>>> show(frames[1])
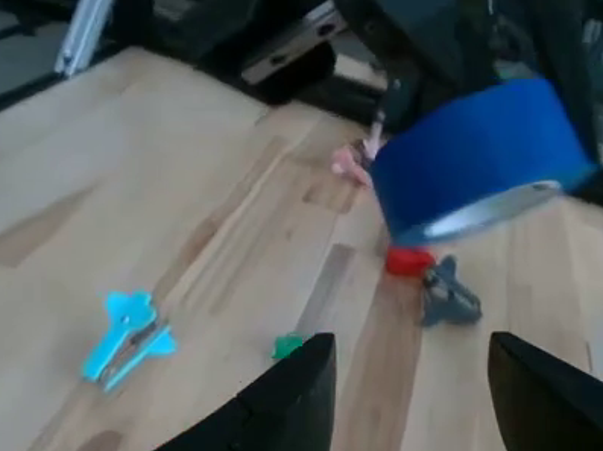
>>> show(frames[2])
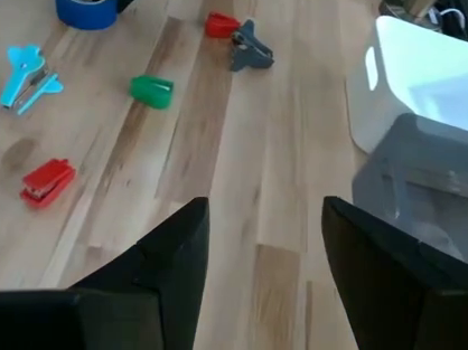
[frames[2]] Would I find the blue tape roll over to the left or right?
left
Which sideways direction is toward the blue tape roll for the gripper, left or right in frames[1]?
right
